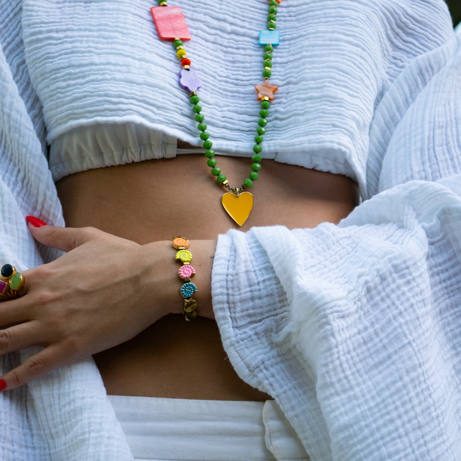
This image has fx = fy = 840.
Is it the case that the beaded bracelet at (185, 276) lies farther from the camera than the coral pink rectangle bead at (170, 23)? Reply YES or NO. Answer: NO
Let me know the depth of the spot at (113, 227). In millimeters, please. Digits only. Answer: 603
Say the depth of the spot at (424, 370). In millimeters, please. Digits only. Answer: 496
